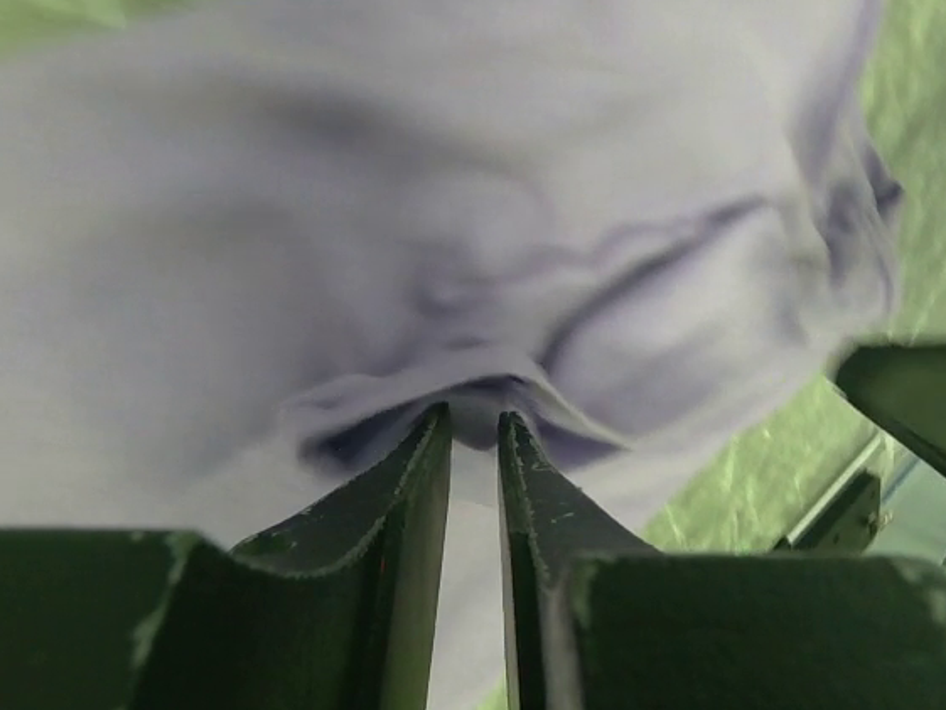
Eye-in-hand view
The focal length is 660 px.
[request] How far apart are the fingertips and the lavender cloth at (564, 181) in cm? Reply in plain English.
[reply] The straight-line distance between the gripper tips and the lavender cloth is 6.9 cm.
